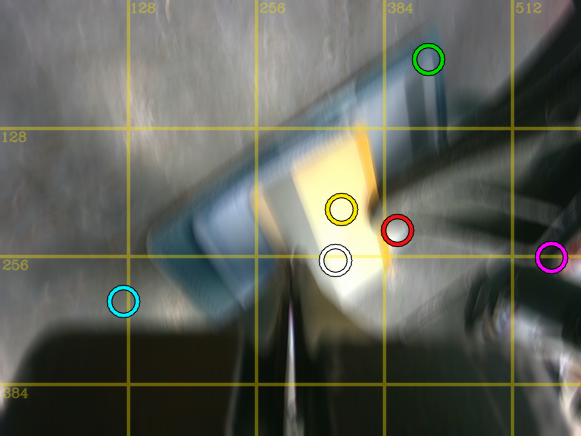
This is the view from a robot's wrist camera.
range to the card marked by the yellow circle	6 in.
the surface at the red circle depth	8 in.
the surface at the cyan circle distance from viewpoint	5 in.
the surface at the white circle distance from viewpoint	7 in.
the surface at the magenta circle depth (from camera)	6 in.
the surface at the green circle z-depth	7 in.
